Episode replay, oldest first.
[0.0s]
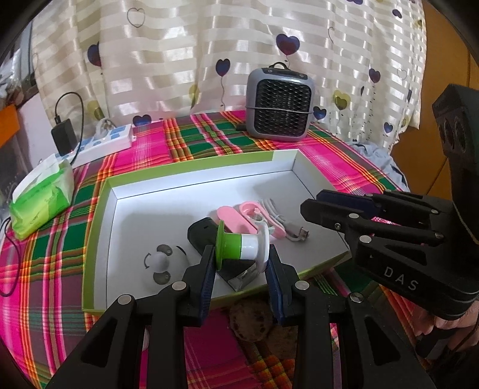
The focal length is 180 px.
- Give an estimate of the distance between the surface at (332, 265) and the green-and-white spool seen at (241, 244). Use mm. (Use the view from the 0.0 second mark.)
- 90 mm.
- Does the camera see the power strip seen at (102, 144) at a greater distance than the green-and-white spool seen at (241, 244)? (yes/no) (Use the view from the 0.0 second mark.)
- Yes.
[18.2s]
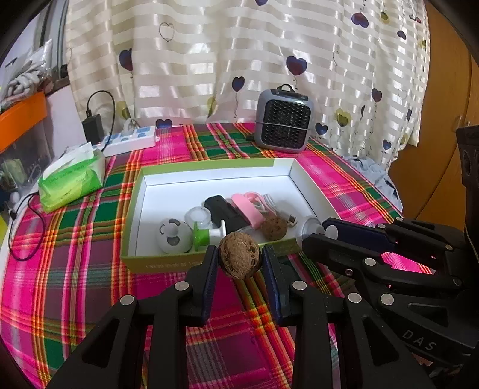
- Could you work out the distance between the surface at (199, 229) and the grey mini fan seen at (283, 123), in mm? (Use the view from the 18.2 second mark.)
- 278 mm.
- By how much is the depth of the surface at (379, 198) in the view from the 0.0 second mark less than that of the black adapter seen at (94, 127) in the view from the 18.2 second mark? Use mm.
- 167 mm.
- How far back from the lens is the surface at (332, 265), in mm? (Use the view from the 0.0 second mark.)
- 138 mm.
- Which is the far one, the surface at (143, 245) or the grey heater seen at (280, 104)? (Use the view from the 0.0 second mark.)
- The grey heater seen at (280, 104).
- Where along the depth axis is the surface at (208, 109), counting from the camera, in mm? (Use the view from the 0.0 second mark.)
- 417 mm.
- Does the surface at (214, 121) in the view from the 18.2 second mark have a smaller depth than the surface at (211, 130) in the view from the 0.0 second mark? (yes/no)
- No.
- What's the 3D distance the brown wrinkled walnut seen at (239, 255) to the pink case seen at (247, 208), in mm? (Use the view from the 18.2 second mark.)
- 108 mm.
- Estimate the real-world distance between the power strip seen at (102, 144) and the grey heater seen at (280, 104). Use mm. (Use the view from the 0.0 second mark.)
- 326 mm.
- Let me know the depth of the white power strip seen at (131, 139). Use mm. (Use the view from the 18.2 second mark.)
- 330 mm.
